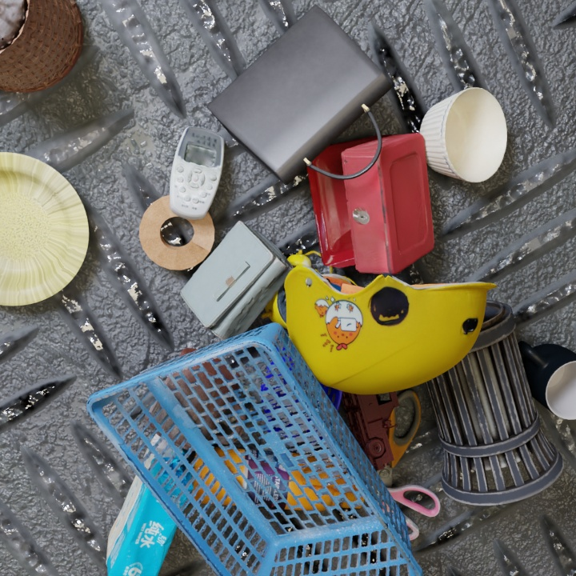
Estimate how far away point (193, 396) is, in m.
0.907
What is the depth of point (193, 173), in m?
0.888
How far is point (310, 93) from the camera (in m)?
0.811
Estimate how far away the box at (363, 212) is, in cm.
90.4
